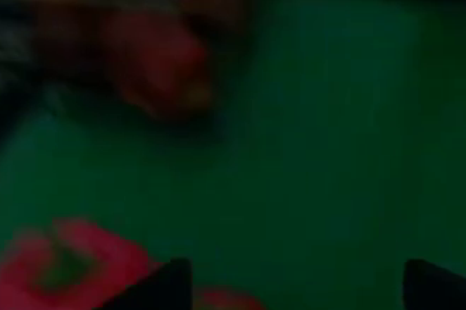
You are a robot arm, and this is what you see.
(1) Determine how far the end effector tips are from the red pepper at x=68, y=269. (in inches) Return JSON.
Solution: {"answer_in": 4.7}
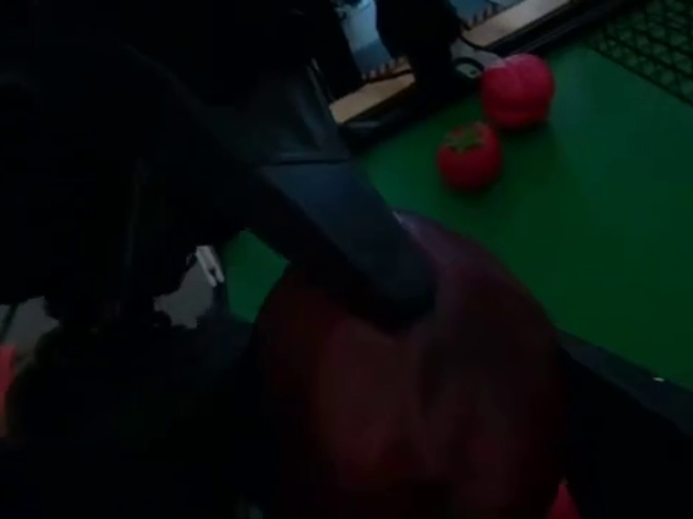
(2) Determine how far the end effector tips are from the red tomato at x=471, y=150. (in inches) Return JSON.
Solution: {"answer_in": 15.3}
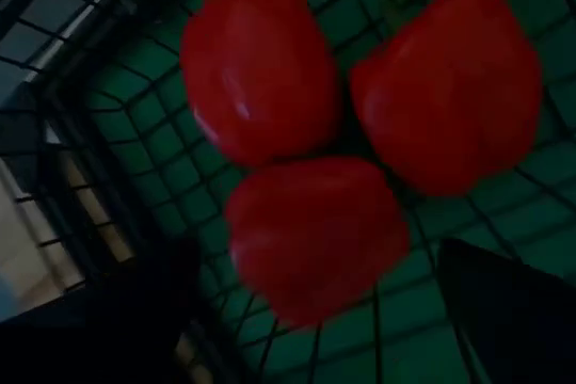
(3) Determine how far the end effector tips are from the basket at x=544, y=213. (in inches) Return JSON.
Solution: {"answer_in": 5.5}
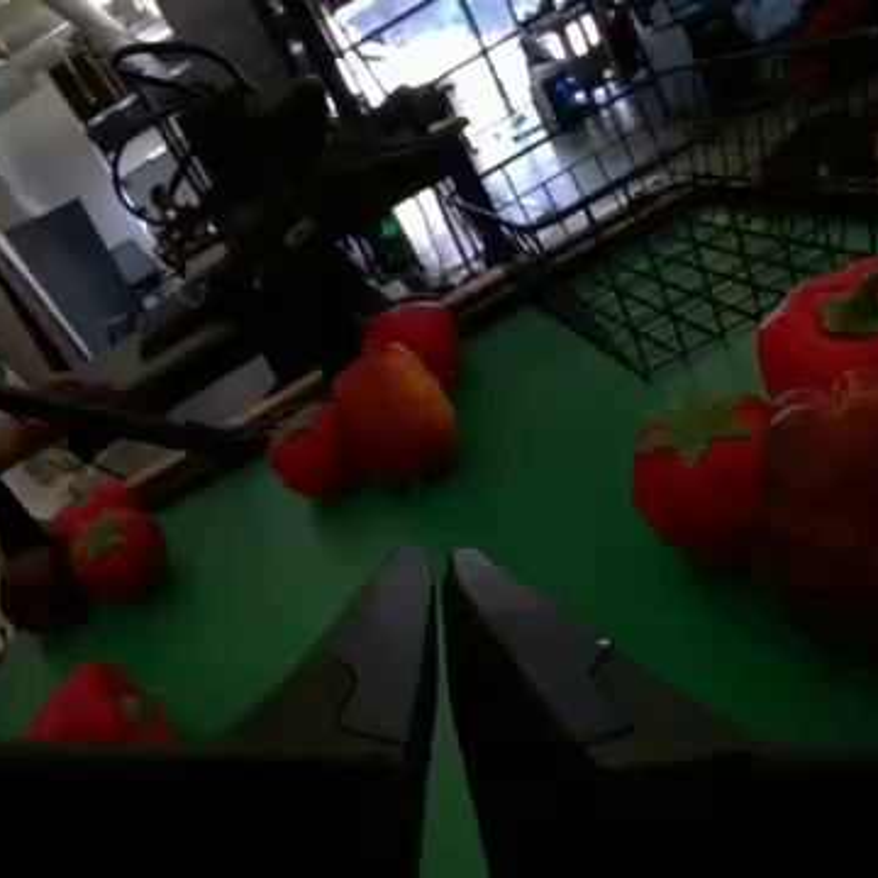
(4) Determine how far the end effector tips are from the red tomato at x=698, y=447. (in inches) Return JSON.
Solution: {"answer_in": 8.7}
